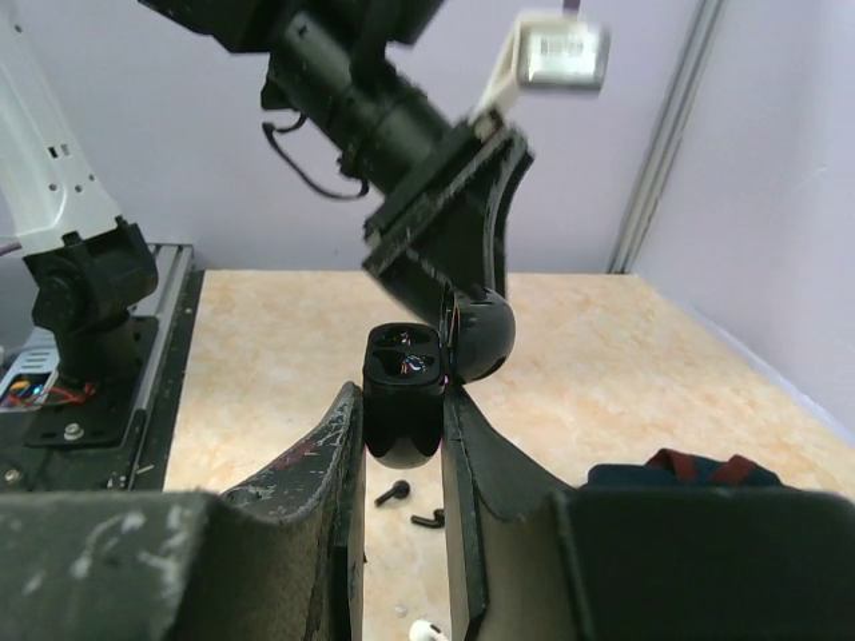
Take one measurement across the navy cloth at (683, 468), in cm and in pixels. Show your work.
Real span ≈ 13.7 cm
Edges: (593, 468), (763, 468)
Apparent span = 763 − 593 = 170 px
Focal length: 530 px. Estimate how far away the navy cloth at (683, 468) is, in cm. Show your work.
Distance from the camera = focal length × real span / apparent span = 530 × 13.7 / 170 = 42.7 cm
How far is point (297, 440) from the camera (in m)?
0.474
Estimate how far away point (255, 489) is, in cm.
7.7
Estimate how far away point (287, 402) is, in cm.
51.4
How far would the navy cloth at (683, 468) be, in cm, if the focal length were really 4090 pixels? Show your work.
Distance from the camera = focal length × real span / apparent span = 4090 × 13.7 / 170 = 329.6 cm
